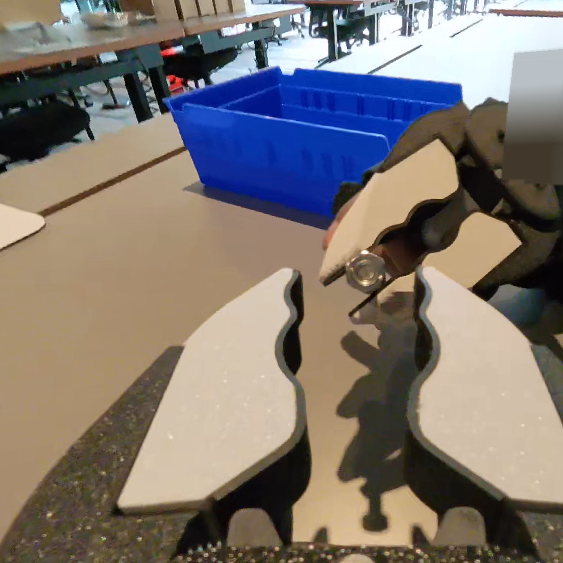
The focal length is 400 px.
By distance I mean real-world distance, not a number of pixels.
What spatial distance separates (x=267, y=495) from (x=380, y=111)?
22.36 inches

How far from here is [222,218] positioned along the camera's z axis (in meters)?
0.486

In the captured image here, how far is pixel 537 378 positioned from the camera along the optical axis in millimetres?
76

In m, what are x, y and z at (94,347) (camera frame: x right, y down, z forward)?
(-0.135, 0.053, 0.338)

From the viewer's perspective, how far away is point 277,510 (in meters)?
0.073

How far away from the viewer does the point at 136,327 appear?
35.1cm

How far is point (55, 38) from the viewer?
1961 millimetres

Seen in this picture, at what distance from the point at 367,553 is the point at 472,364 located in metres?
0.048

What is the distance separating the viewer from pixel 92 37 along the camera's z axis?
2026 mm

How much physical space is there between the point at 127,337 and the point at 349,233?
0.235m

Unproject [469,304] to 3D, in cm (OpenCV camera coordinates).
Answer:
(5.2, 0.6, 10.2)

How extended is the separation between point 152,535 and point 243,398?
1.08 inches

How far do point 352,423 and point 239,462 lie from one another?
19.1cm

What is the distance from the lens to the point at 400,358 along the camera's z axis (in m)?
0.278

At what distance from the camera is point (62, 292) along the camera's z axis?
405mm

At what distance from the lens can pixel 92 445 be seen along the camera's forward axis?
7.7cm

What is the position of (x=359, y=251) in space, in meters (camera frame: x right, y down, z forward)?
(0.034, -0.012, 0.163)

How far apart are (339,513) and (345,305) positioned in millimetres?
169
